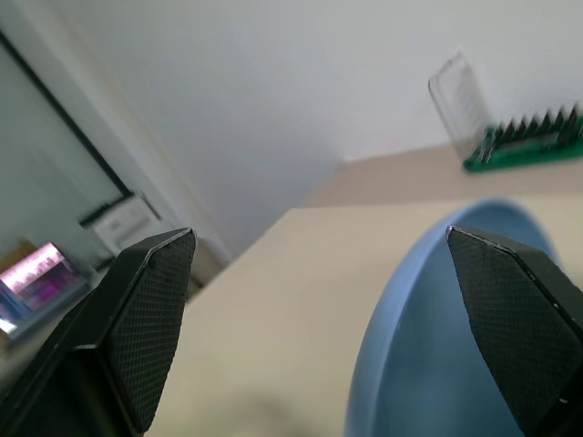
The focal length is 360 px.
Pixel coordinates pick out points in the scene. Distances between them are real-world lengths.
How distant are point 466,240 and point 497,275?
0.049ft

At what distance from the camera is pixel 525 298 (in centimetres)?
6.9

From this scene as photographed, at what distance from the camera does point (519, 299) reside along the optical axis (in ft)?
0.23

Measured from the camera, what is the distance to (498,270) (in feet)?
0.25

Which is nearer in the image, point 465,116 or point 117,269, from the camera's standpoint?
point 117,269

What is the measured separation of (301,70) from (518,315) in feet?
2.67

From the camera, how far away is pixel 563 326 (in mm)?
60

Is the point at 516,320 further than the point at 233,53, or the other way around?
the point at 233,53

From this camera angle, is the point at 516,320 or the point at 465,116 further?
the point at 465,116

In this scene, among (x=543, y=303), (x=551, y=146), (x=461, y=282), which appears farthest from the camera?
(x=551, y=146)

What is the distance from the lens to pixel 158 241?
3.19 inches

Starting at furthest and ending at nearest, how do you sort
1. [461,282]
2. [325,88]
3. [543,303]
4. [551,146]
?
[325,88]
[551,146]
[461,282]
[543,303]

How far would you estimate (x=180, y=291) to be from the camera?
0.09m

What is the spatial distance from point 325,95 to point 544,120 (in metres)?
0.43

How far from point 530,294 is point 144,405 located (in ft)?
0.25

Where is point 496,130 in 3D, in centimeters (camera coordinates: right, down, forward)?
(33.9, -14.3, 57.9)

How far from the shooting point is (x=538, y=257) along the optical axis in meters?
0.07

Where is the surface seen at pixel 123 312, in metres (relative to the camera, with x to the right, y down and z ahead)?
(-0.028, 0.016, 0.061)

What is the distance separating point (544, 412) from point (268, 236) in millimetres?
739

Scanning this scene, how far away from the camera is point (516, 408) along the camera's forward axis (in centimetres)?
7.1

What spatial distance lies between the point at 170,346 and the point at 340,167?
0.86 meters

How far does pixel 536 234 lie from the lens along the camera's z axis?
0.14 metres

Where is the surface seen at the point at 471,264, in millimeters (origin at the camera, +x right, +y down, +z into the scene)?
(46, 11, 90)
